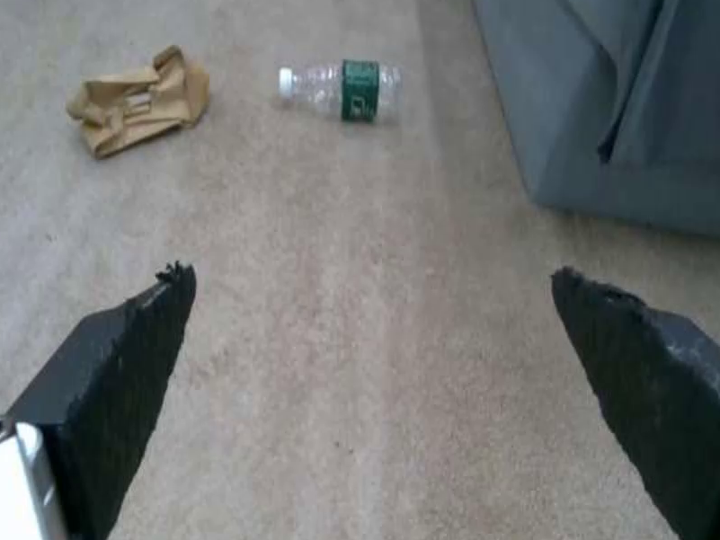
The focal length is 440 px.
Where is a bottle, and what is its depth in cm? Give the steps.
Location: (349, 90)
Edge pixels: (279, 88), (399, 92)
Size in the image = √((399 - 279)² + (92 - 88)²) = 120 px
True size ≈ 17.4 cm
Depth = focal length × true size / size in the image = 440 × 17.4 / 120 = 63.8 cm
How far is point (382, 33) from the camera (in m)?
0.816
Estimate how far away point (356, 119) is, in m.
0.645
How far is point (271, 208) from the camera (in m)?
0.531
